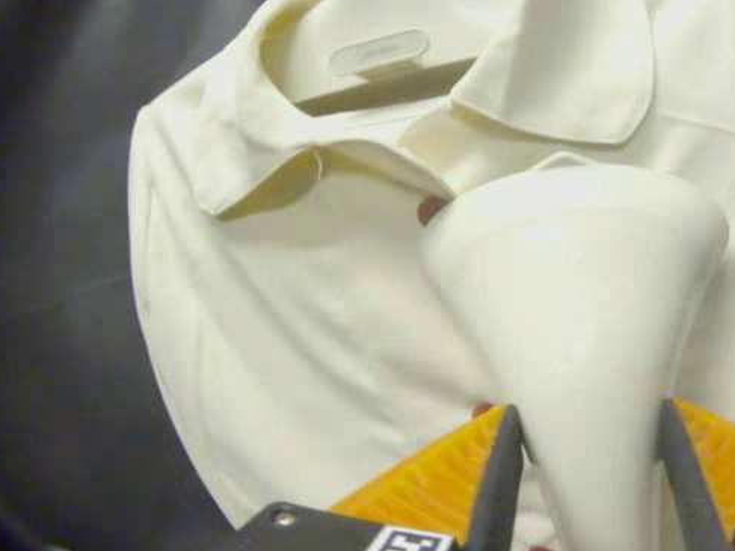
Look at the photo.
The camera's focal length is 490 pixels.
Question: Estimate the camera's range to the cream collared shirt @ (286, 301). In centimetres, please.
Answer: About 22.7 centimeters

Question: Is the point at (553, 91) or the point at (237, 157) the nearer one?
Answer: The point at (553, 91)

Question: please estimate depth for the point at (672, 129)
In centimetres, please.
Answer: About 13.9 centimeters

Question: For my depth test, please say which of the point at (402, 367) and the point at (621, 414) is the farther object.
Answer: The point at (402, 367)

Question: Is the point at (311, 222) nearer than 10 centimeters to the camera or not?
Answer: Nope

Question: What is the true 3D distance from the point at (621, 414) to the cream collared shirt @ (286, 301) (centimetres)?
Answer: About 15.5 centimeters

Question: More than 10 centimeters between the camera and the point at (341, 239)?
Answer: Yep

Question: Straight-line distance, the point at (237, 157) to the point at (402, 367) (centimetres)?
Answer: About 13.2 centimeters

